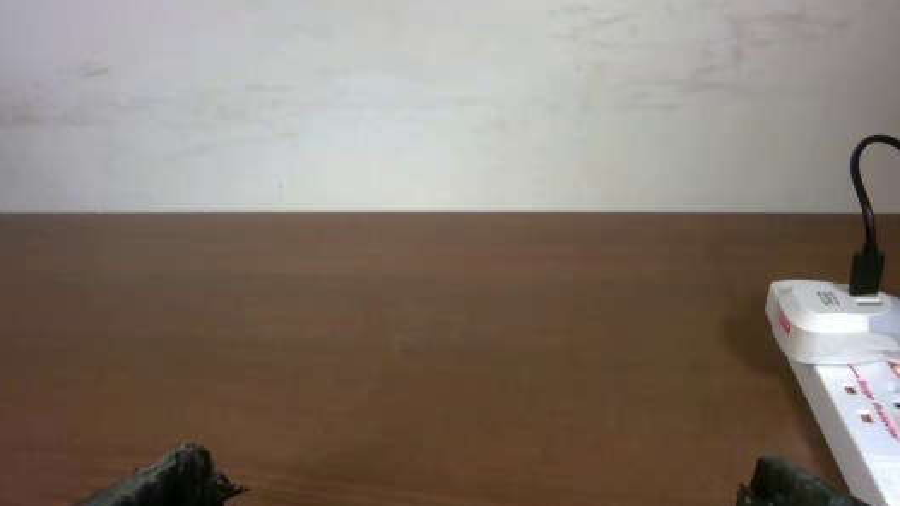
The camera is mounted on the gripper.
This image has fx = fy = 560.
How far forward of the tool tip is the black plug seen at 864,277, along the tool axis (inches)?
9.1in
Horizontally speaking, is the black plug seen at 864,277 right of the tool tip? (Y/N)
Y
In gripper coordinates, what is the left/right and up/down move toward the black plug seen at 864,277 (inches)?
right: 8.9in / down: 2.7in
